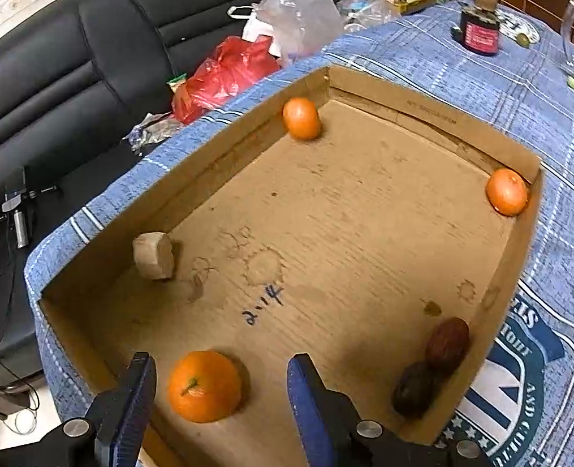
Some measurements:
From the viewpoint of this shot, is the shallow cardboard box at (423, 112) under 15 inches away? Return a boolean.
True

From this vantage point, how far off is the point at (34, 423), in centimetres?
Approx. 81.5 centimetres.

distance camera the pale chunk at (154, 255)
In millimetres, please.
Approx. 190 millimetres.

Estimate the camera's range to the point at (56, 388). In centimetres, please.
Approx. 17.6 centimetres.

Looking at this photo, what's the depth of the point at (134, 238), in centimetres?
Approx. 21.3 centimetres.

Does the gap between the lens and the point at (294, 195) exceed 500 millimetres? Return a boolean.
False

